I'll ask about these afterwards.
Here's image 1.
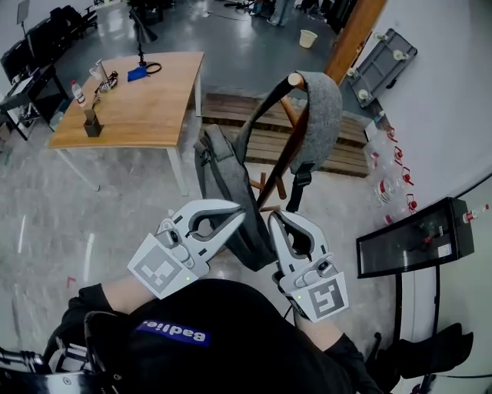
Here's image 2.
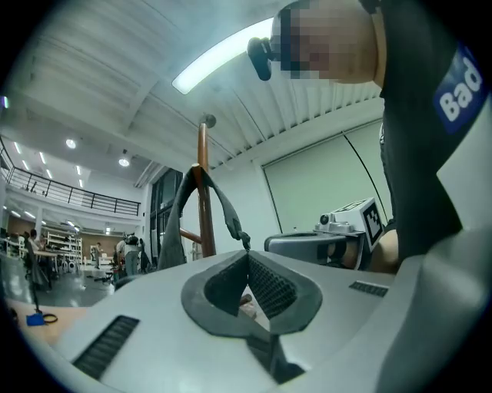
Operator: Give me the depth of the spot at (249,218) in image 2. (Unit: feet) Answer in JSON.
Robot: {"result_ft": 6.6}
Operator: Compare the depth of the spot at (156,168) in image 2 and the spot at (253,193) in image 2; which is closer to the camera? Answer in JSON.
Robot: {"result": "spot at (253,193) in image 2"}
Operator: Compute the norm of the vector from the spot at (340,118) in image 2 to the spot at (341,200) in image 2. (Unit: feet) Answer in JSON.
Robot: {"result_ft": 4.8}
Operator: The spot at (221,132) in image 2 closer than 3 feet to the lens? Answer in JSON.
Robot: {"result": false}
